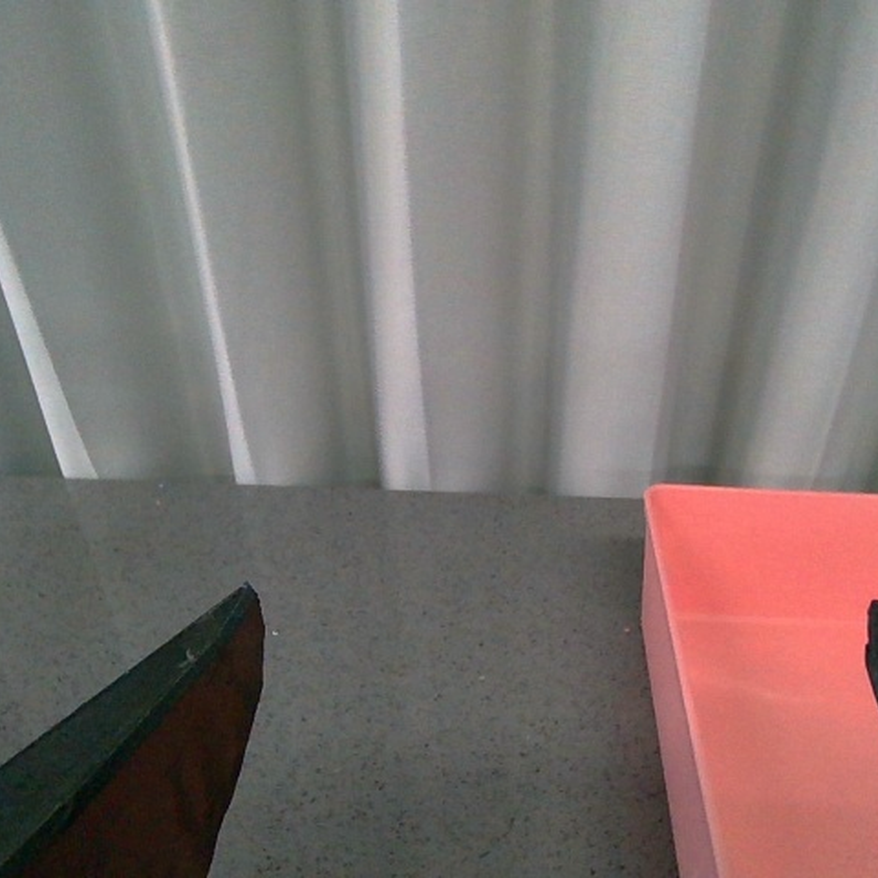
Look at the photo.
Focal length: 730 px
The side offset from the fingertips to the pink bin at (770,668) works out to 0.172 m right.
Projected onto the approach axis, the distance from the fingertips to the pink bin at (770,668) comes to 0.260 m.
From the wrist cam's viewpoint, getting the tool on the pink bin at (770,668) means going down.
